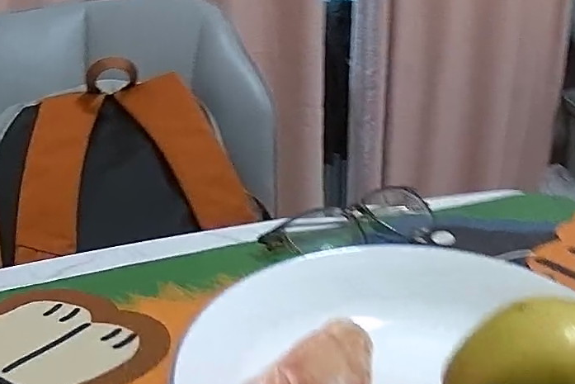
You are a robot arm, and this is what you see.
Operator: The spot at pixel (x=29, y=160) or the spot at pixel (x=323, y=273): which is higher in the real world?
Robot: spot at pixel (x=323, y=273)
